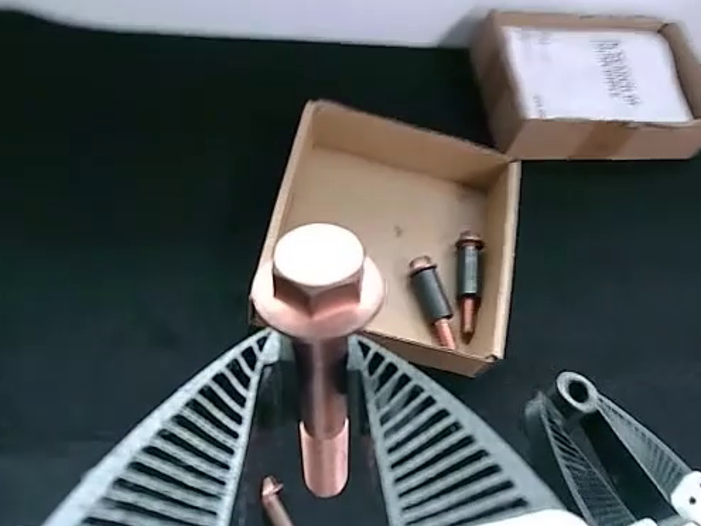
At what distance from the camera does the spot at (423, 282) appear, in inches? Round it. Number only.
17

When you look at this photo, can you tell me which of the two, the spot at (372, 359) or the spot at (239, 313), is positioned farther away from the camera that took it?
spot at (239, 313)

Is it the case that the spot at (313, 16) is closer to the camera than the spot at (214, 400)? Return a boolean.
False

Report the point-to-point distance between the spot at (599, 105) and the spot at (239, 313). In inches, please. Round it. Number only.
13

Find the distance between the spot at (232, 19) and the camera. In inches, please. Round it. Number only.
19

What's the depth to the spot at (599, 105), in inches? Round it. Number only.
20

